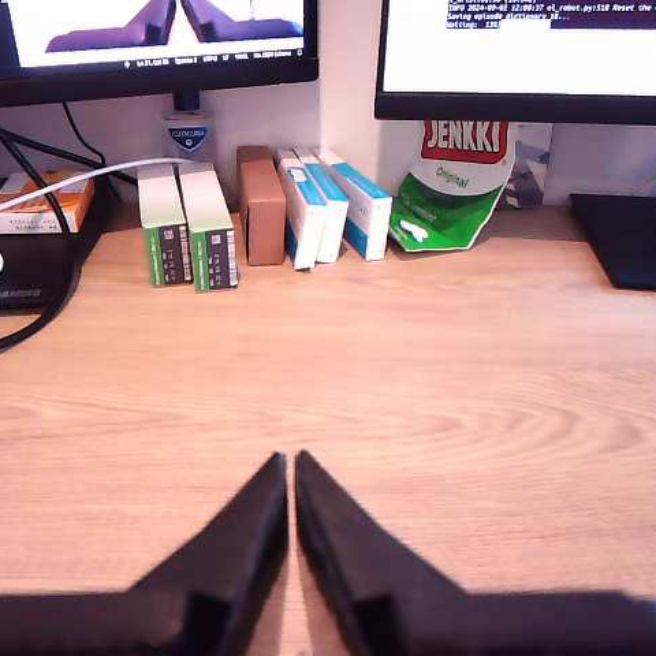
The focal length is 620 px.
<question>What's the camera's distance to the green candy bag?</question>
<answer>It's 545 mm away.</answer>
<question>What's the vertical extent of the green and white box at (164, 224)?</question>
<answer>Its top is 52 mm up.</answer>
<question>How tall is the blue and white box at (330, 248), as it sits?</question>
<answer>I'd say 52 mm.</answer>
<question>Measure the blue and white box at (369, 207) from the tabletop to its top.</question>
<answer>I'd say 52 mm.</answer>
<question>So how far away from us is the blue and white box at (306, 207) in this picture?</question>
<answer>473 mm from the camera.</answer>
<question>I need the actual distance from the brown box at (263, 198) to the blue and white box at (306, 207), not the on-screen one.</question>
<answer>35 mm or so.</answer>
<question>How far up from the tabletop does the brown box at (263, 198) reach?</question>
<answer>I'd say 55 mm.</answer>
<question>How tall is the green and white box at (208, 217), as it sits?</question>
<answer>It's 52 mm tall.</answer>
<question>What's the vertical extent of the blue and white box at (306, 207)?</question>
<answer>It's 52 mm tall.</answer>
